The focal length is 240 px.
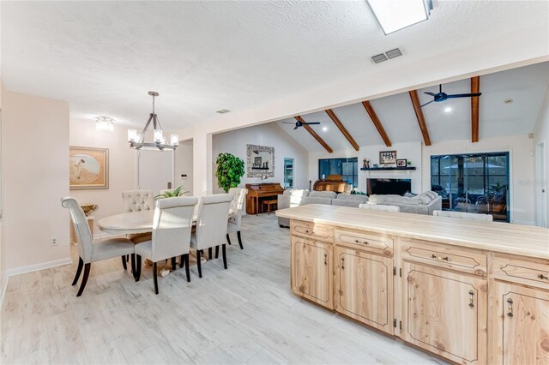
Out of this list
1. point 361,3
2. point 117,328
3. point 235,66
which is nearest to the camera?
point 361,3

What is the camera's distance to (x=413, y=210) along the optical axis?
13.4ft

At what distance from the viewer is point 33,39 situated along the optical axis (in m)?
2.03

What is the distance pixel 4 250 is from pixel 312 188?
9.04 meters

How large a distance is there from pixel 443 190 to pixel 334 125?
162 inches

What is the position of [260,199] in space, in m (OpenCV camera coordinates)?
(-0.47, 0.55, 7.79)

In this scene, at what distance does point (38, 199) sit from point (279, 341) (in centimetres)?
386

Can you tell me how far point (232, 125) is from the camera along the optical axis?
4.71 m

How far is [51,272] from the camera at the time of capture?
10.6 feet

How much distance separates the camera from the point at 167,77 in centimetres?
285

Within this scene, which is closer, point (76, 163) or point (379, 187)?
point (76, 163)

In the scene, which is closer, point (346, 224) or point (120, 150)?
point (346, 224)

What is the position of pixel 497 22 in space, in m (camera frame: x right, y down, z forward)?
(1.81, -1.30, 1.91)

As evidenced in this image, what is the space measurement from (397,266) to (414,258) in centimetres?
14

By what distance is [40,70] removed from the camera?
2.60 m

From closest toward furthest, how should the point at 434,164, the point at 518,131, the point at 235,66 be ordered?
the point at 235,66
the point at 518,131
the point at 434,164

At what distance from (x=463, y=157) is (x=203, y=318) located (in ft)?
27.9

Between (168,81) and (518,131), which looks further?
(518,131)

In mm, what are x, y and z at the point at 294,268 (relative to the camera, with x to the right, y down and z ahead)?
(208, 888, 2420)

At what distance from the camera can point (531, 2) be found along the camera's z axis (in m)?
1.69

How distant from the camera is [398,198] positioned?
4.40 m

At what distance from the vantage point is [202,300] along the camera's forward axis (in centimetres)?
247

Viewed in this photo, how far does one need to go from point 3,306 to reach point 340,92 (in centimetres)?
443
